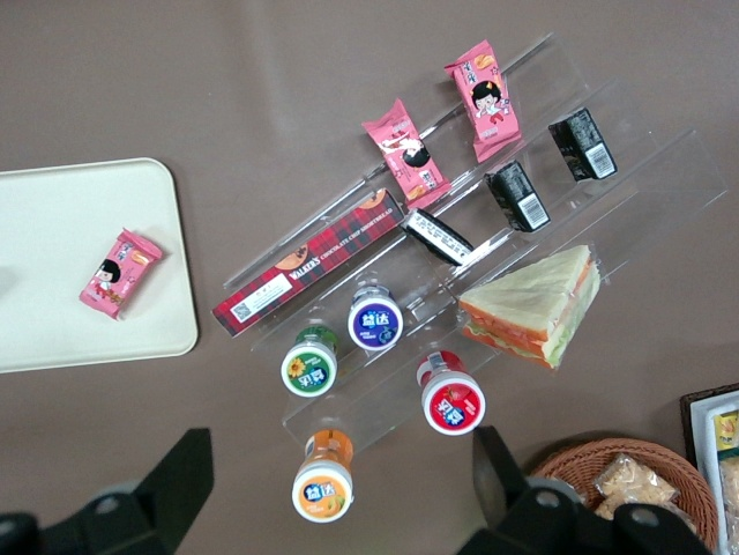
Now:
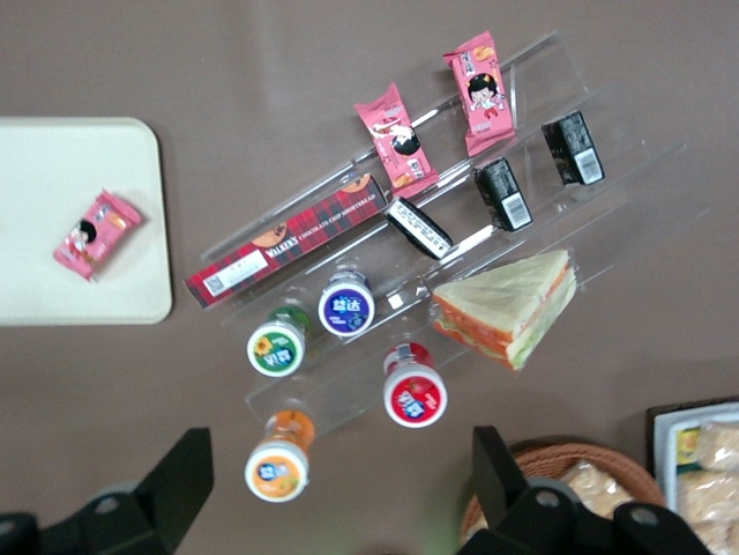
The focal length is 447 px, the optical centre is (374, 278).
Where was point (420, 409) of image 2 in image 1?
[460, 416]
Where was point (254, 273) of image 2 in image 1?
[279, 296]
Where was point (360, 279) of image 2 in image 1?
[384, 292]
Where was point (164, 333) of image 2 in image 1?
[193, 363]
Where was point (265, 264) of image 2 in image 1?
[289, 286]
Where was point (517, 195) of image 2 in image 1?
[533, 196]
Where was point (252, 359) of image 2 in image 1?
[286, 381]
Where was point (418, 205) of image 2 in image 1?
[435, 214]
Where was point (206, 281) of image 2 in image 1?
[233, 309]
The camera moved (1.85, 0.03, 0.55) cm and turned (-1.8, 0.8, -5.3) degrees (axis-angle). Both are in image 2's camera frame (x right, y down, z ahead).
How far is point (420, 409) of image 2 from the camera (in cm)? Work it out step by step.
In image 1: (460, 416)
Lens distortion: small
With the camera's turn undone = (460, 416) rotated by (1.8, -0.8, 5.3) degrees = (440, 407)
Shift in x = 440 − 420 = 20 px
Pixels from centre = 440 − 374 = 66 px
Depth = (focal length × move right − pixels from centre × move ahead) / shift = (447 × 1.85 − 66 × 0.55) / 20 = (826.95 − 36.3) / 20 = 790.65 / 20 = 39.5 cm
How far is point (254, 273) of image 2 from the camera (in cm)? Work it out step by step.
In image 1: (279, 296)
Lens distortion: small
With the camera's turn undone = (279, 296) rotated by (1.8, -0.8, 5.3) degrees = (272, 273)
Shift in x = 272 − 254 = 18 px
Pixels from centre = 272 − 374 = -102 px
Depth = (focal length × move right − pixels from centre × move ahead) / shift = (447 × 1.85 − (-102) × 0.55) / 18 = (826.95 − (-56.1)) / 18 = 883.05 / 18 = 49.1 cm
